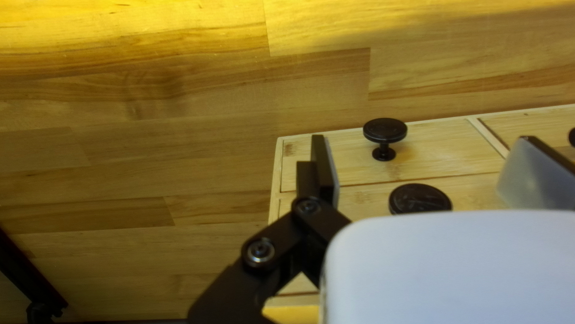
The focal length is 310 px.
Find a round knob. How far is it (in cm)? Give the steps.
Location: (416, 197)
Edge pixels: (389, 200), (446, 195)
Size in pixels = √((446 − 389)² + (200 − 195)²) = 57 px
Real size ≈ 2.9 cm
Distance = focal length × real size ÷ size in pixels = 310 × 2.9 ÷ 57 = 15.8 cm
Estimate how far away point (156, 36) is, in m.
0.24
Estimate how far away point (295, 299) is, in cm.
15.0
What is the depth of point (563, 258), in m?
0.07
